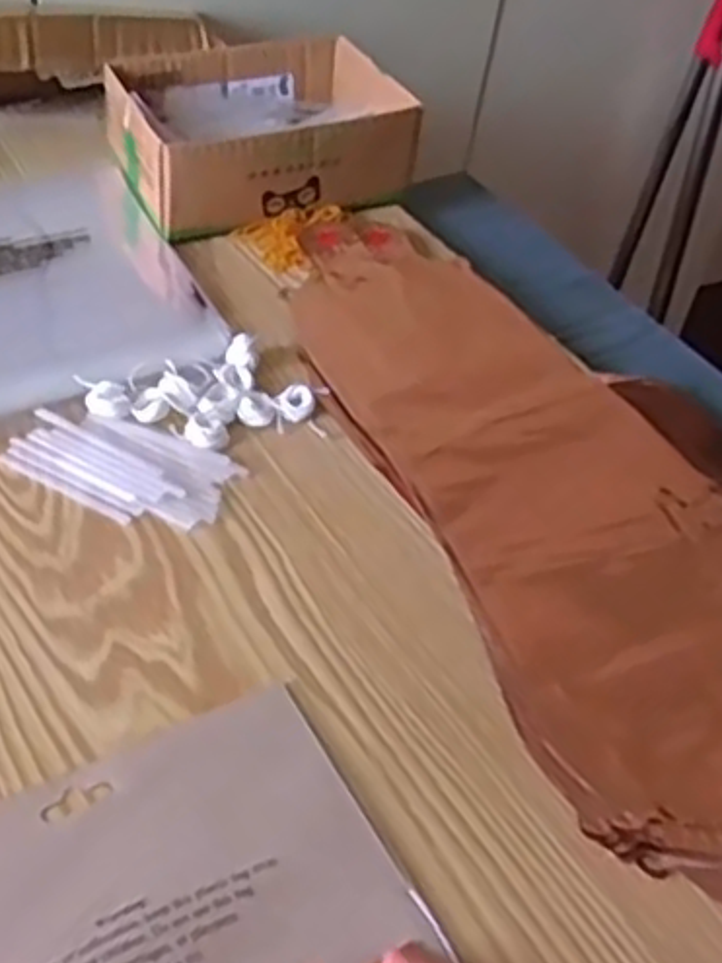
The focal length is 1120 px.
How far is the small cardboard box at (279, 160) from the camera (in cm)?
77.5
